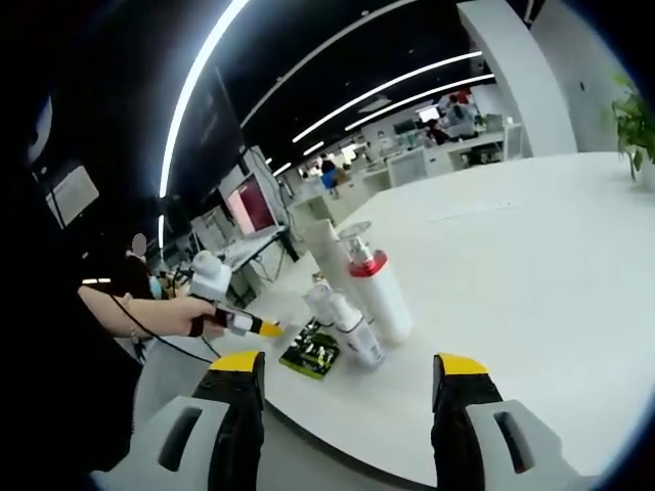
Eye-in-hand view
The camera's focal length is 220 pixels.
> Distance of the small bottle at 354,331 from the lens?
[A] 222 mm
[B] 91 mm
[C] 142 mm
[A]
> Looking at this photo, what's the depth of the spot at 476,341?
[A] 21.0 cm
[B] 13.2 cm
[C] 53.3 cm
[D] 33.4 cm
[A]
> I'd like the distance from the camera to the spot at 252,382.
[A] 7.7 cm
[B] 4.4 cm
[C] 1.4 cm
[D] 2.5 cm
[A]
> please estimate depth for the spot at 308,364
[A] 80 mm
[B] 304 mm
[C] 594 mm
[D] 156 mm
[B]
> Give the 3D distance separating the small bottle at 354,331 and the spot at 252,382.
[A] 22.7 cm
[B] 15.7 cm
[B]
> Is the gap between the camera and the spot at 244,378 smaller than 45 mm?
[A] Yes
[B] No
[B]
